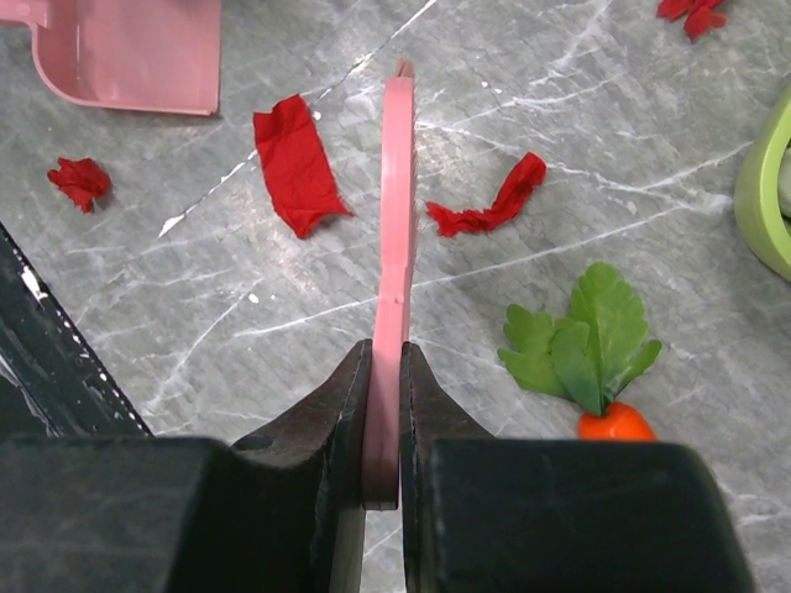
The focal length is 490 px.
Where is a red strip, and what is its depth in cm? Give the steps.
Position in the image: (298, 173)
Endpoints: (271, 111), (317, 222)
Apparent span = √((317 − 271)² + (222 − 111)²) = 120 px
Actual span ≈ 8.5 cm
Distance from the camera = focal length × actual span / apparent span = 490 × 8.5 / 120 = 34.7 cm
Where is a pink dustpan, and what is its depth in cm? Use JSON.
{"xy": [116, 54], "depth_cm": 37.0}
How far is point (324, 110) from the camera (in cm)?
35.2
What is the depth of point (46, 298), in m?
0.385
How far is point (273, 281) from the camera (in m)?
0.362
